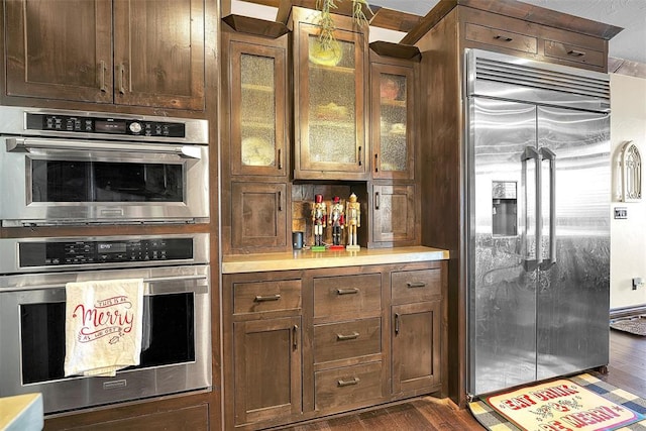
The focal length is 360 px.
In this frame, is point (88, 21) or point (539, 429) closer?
point (88, 21)

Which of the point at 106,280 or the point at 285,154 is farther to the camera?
the point at 285,154

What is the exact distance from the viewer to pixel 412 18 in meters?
2.89

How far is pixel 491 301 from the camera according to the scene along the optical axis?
2.29 m

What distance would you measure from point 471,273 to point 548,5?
2369 millimetres

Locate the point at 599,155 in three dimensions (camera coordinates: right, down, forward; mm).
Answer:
(2023, -436, 2609)

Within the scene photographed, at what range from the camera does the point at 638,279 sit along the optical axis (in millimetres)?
4047

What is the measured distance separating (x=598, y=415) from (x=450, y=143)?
1853mm

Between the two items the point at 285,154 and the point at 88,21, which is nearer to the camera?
the point at 88,21

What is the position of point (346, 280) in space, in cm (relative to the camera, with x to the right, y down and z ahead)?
(14, 38, 209)

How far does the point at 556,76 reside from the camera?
2451 mm

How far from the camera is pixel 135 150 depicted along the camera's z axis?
1614 millimetres

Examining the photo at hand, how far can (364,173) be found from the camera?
8.13 ft

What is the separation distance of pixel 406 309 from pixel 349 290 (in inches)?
16.5

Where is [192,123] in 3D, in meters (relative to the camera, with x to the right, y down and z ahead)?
(-0.63, -0.44, 1.71)

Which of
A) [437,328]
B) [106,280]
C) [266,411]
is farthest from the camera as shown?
[437,328]

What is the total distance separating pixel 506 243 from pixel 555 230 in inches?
15.9

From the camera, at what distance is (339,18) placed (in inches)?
93.0

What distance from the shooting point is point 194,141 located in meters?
1.72

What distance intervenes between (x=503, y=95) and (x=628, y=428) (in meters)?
2.06

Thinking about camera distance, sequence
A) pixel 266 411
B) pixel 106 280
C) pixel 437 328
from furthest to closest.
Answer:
pixel 437 328
pixel 266 411
pixel 106 280

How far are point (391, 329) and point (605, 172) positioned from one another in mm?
1997

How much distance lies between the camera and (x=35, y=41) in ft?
4.98
